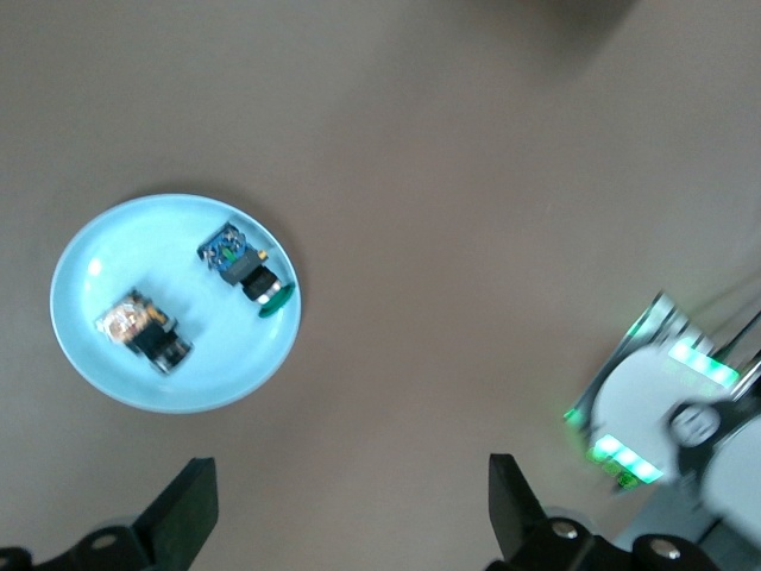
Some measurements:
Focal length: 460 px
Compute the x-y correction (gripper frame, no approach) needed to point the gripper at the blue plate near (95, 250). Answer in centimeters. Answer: Go 21.1 cm to the left and 7.6 cm up.
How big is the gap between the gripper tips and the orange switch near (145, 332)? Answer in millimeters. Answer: About 261 mm.
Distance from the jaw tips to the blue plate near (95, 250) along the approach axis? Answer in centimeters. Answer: About 19.2 cm.
